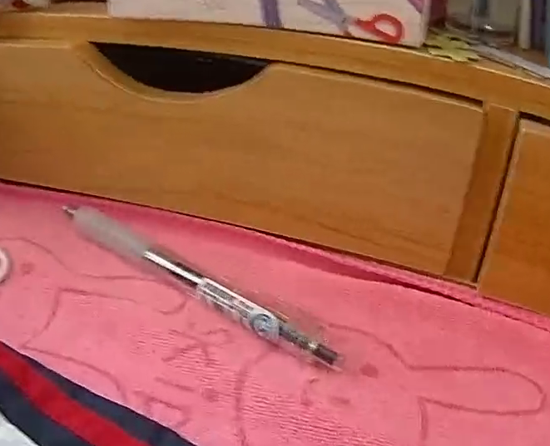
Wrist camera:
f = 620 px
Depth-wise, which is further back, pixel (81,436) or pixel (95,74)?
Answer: pixel (95,74)
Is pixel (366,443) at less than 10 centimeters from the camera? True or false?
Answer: false
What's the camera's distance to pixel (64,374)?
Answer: 18.5 centimeters
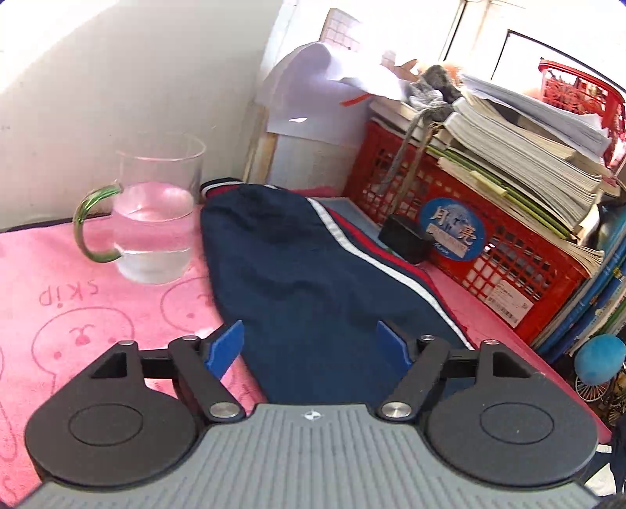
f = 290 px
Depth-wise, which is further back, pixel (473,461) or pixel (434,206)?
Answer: pixel (434,206)
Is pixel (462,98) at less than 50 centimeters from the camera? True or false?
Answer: true
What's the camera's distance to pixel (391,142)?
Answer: 39.2 centimeters
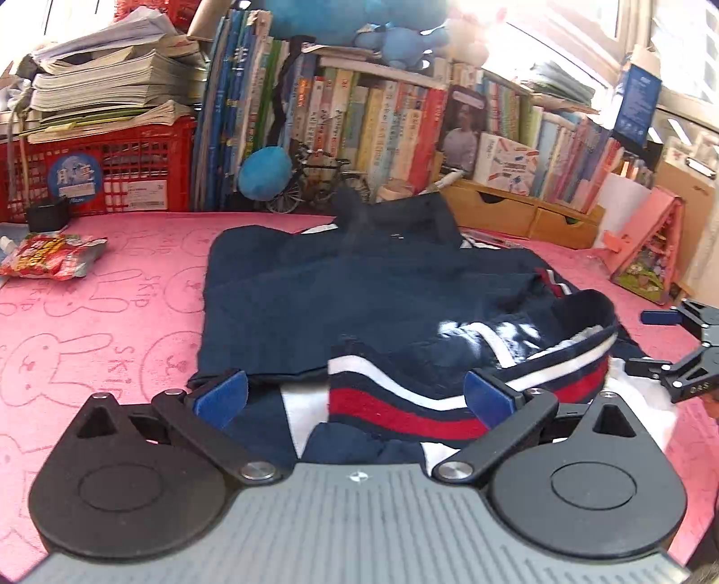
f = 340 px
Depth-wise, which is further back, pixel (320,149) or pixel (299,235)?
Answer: pixel (320,149)
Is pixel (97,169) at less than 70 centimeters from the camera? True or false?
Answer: true
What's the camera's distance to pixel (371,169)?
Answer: 51.7 centimeters
